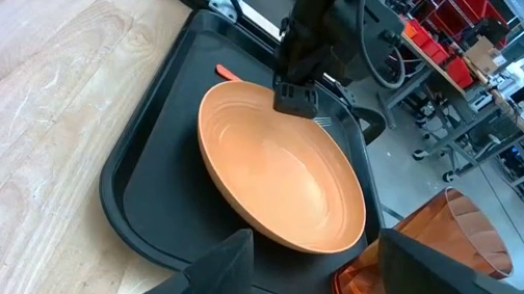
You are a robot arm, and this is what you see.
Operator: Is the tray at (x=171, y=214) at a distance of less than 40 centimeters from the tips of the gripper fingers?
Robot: yes
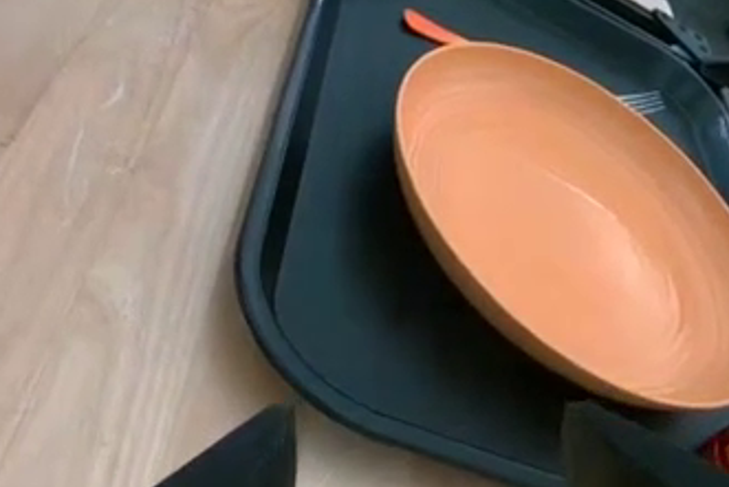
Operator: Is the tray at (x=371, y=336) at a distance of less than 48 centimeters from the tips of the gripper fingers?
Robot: yes
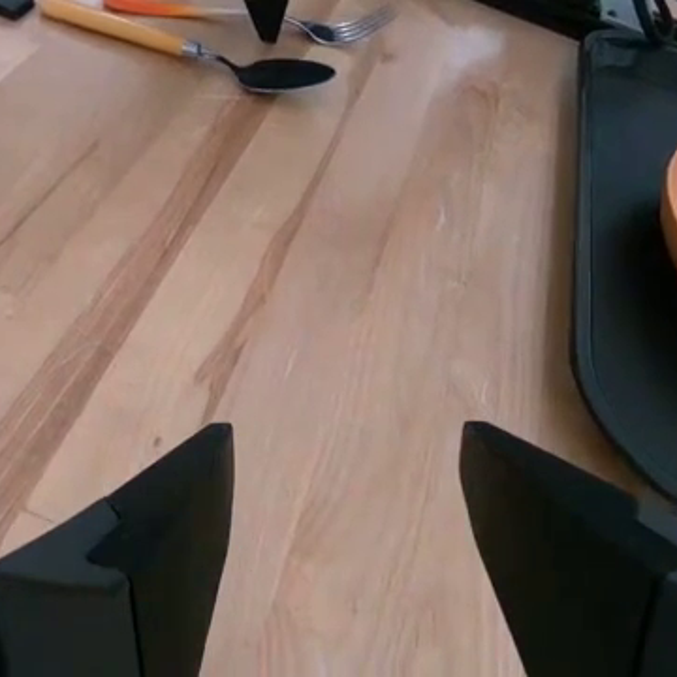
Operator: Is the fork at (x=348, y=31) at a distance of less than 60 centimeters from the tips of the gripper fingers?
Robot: yes
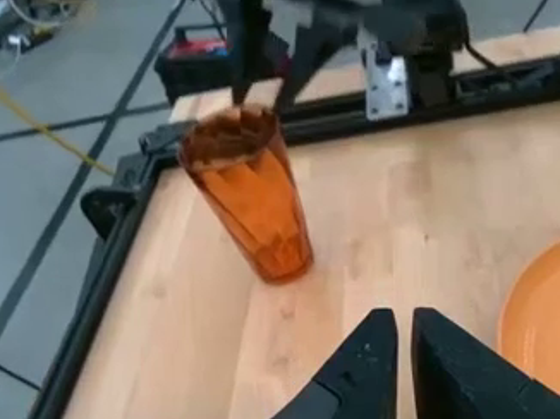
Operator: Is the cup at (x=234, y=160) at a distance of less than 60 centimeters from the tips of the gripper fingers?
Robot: yes
